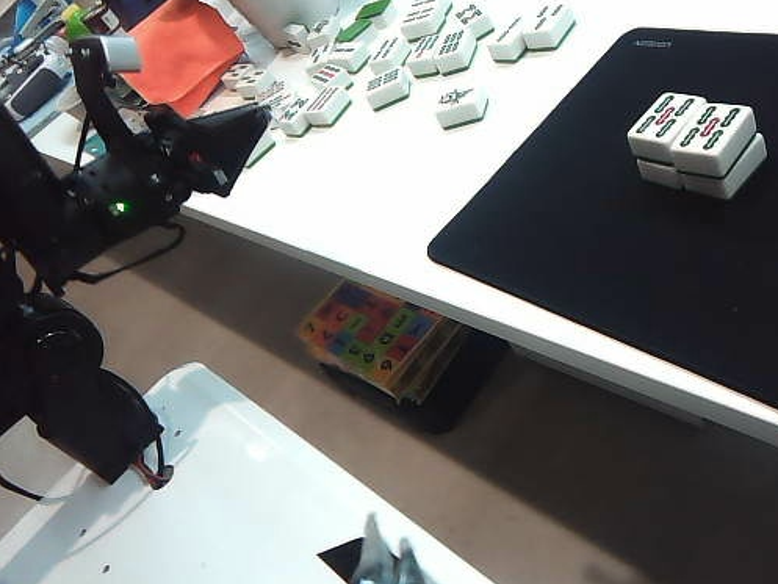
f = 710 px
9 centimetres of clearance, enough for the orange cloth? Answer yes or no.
no
